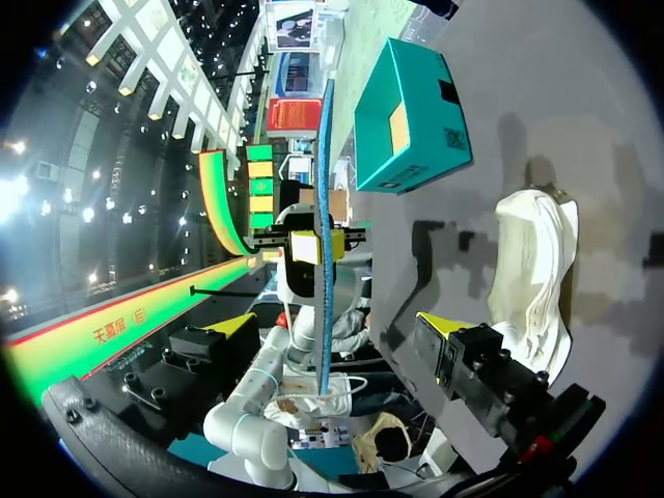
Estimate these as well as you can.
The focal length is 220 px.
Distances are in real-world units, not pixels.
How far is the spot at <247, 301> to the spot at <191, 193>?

Around 418.8 cm

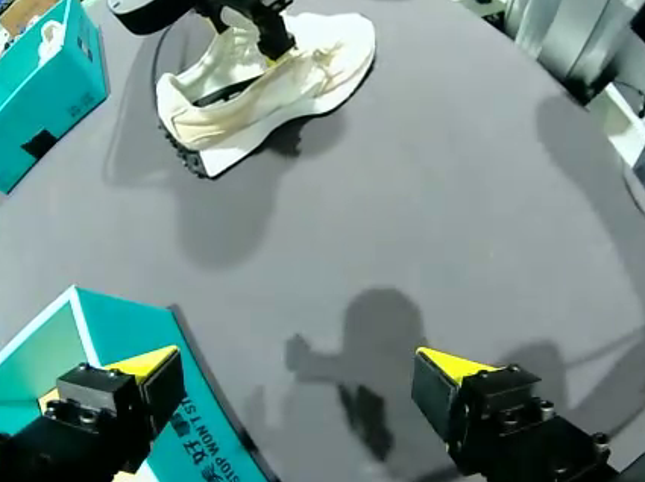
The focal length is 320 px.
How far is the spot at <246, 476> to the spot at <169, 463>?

Around 9.7 cm

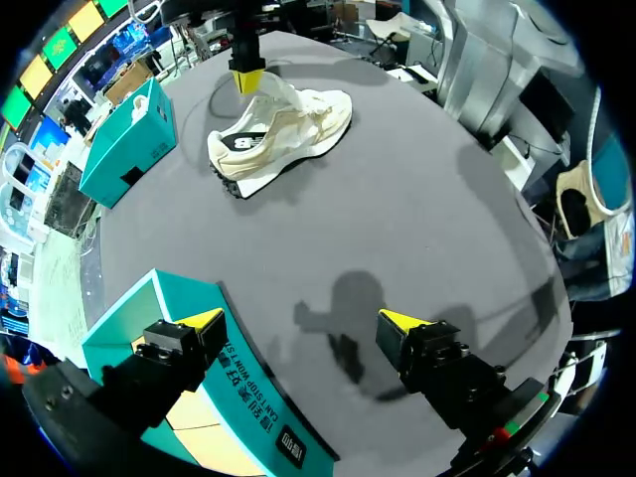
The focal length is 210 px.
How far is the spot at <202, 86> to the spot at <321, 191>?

Around 64.2 cm

